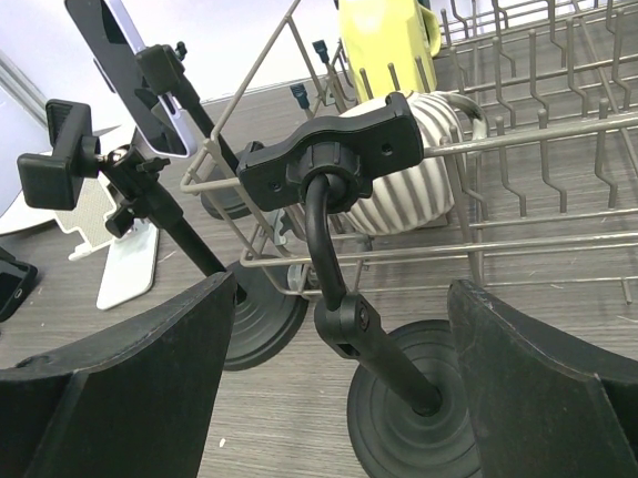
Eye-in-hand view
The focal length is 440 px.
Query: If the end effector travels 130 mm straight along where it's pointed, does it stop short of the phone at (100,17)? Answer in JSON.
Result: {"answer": true}
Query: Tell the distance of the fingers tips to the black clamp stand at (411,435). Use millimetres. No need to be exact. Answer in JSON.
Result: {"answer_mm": 151}
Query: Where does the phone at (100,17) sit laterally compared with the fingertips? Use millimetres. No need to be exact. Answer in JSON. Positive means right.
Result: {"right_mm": -192}
